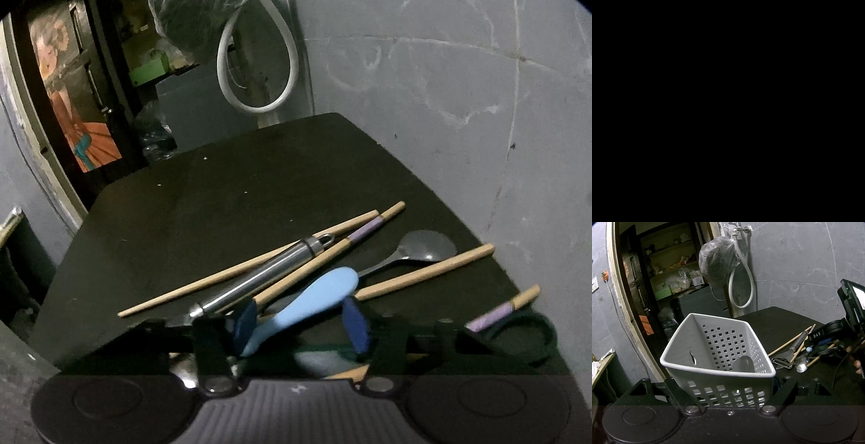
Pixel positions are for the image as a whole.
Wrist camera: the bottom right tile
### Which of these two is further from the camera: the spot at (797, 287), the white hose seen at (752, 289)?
That would be the white hose seen at (752, 289).

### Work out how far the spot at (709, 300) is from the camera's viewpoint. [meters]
Maybe 1.200 meters.

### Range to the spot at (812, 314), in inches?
The spot at (812, 314) sits about 18.0 inches away.

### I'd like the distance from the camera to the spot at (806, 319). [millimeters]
475 millimeters from the camera.

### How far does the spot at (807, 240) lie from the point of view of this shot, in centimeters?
32.0 centimeters, roughly.

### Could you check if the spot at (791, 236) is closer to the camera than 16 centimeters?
no

